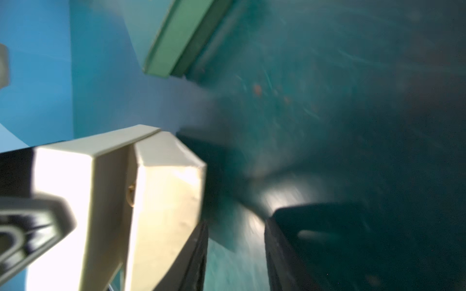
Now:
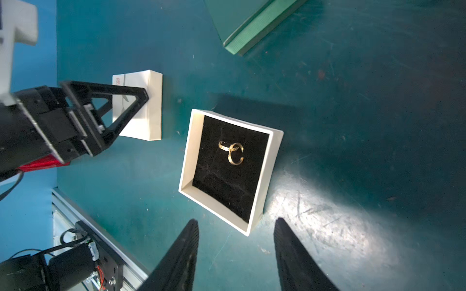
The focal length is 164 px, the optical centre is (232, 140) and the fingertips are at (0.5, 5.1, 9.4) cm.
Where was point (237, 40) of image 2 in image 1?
[158, 63]
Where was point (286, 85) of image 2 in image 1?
[222, 108]
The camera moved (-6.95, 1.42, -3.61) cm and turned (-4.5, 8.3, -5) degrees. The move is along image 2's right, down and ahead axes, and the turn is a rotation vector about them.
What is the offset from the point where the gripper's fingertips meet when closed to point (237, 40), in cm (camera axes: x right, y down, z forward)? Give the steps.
Match in image 1: (158, 63)
Lens distortion: small
Without the rotation = (158, 63) rotated by (4.5, -8.3, 5) degrees = (132, 31)
Shift in x = 132 - 237 = -105 px
Pixels from centre = 132 - 232 = -100 px
Depth = (focal length · move right - pixels from centre · move ahead) / shift = (164 · (-6.95) - (-100) · (-3.61)) / (-105) = (-1139.8 - 361) / (-105) = -1500.8 / (-105) = 14.3 cm
Right of the camera ≈ 0.5 cm
Down from the camera ≈ -8.1 cm
From the fingertips = (right, down, depth) - fingertips = (0.5, -8.1, 14.3) - (0.5, 5.1, 9.4) = (0.0, -13.2, 4.9) cm
Would the fingertips close on that exact spot? no
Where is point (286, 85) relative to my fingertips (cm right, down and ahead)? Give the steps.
Match in image 1: (222, 108)
Lens distortion: small
Without the rotation = (222, 108) rotated by (4.5, -8.3, 5) degrees = (201, 92)
Shift in x = 201 - 286 = -85 px
Pixels from centre = 201 - 232 = -31 px
Depth = (focal length · move right - pixels from centre · move ahead) / shift = (164 · (-6.95) - (-31) · (-3.61)) / (-85) = (-1139.8 - 111.91) / (-85) = -1251.71 / (-85) = 14.7 cm
Right of the camera ≈ 4.8 cm
Down from the camera ≈ -4.6 cm
From the fingertips = (right, down, depth) - fingertips = (4.8, -4.6, 14.7) - (0.5, 5.1, 9.4) = (4.3, -9.7, 5.3) cm
Would the fingertips close on that exact spot? no
